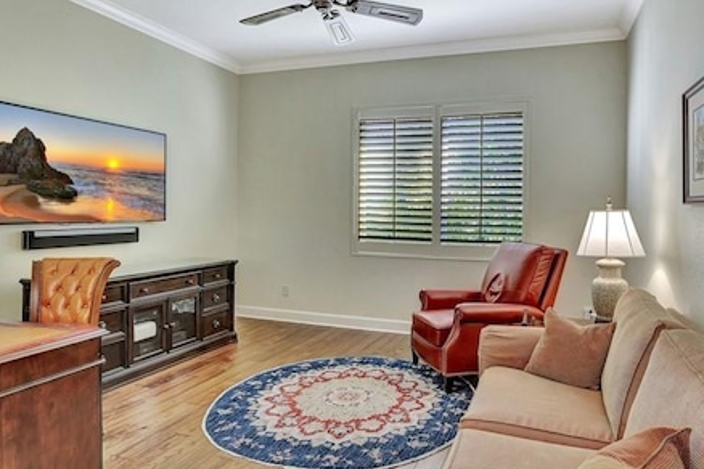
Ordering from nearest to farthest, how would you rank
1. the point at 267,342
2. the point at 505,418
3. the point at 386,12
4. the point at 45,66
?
the point at 505,418, the point at 386,12, the point at 45,66, the point at 267,342

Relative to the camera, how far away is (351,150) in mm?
5335

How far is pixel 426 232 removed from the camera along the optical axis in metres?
5.04

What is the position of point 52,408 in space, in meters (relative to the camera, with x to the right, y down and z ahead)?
(-1.16, 0.68, 2.23)

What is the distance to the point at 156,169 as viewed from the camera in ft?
15.7

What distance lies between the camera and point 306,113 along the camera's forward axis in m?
5.55

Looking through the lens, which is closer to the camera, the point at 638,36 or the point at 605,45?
the point at 638,36

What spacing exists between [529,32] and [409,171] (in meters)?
1.68

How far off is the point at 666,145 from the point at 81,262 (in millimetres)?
3249

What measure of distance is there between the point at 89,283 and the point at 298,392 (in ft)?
4.80

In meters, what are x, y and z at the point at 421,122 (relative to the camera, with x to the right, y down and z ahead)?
(0.70, -1.10, 5.02)

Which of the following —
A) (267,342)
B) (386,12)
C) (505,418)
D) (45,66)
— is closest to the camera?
(505,418)

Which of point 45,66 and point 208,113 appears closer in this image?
point 45,66

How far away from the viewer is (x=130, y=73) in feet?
15.0

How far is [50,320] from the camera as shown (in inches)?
114

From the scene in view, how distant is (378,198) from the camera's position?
526 cm

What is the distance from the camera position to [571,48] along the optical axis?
4.41 meters

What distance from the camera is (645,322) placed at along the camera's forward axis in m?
1.88

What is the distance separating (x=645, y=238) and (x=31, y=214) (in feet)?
13.6

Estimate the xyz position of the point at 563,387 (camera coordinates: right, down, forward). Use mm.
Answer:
(945, 683, 2253)

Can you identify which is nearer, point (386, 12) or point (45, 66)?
point (386, 12)

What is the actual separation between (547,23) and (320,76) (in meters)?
2.34

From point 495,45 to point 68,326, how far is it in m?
4.00
